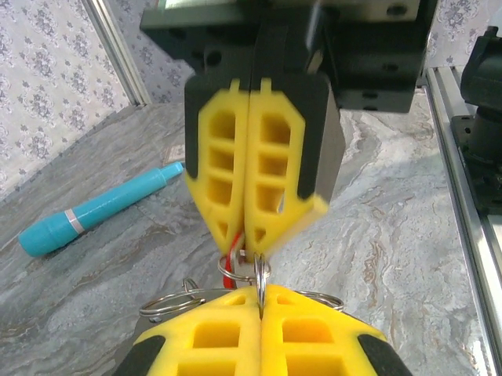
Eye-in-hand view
remaining end effector advance to the smooth teal pen near (x=94, y=211)? Give it in centimetres.
Answer: 29.7
